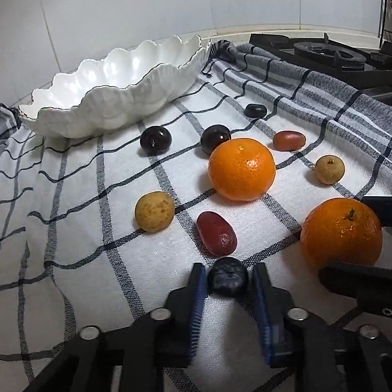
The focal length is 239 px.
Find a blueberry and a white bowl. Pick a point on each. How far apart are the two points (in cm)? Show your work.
Blueberry: at (227, 277), depth ≈ 11.6 cm
White bowl: at (107, 108), depth ≈ 19.1 cm
Difference across the image ≈ 17.2 cm
Depth difference = 19.1 - 11.6 = 7.5 cm
Straight-line distance = sqrt(difference across the image^2 + depth difference^2) = sqrt(17.2^2 + 7.5^2) = 18.8 cm
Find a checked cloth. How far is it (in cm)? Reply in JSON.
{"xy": [76, 217], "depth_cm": 16.5}
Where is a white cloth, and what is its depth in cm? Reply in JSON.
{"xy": [84, 240], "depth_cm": 14.9}
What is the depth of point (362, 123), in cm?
20.1
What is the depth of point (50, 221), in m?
0.163
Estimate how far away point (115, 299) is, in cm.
12.1
